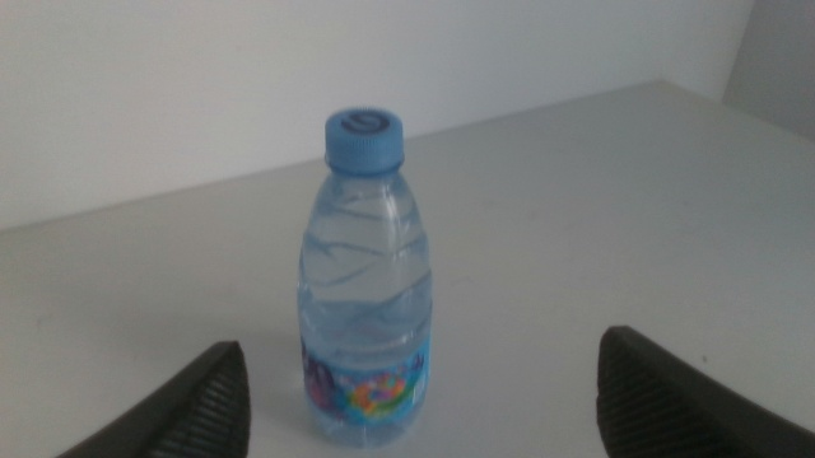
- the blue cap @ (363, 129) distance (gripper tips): 13 cm
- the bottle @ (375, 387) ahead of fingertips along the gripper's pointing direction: 13 cm
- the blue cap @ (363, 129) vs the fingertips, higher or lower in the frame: higher
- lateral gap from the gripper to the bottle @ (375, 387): 2 cm left
